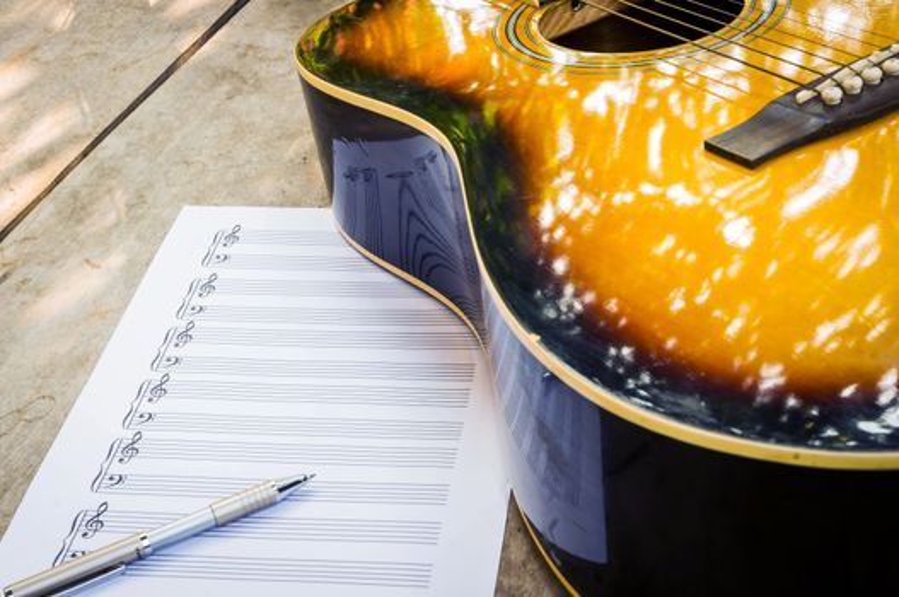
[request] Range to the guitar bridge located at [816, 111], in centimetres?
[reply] approx. 73.0 centimetres
